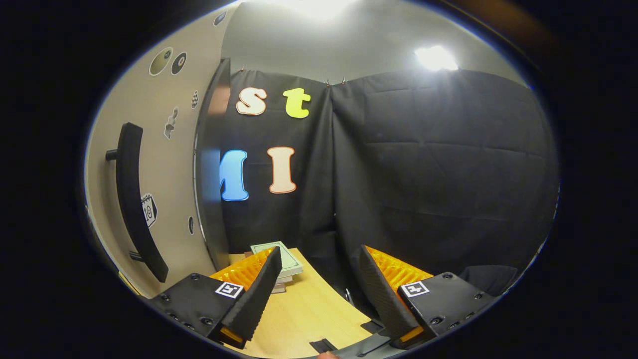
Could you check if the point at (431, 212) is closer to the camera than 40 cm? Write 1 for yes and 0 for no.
0
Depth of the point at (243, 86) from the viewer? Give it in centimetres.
73.7
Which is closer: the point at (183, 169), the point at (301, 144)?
point at (183, 169)
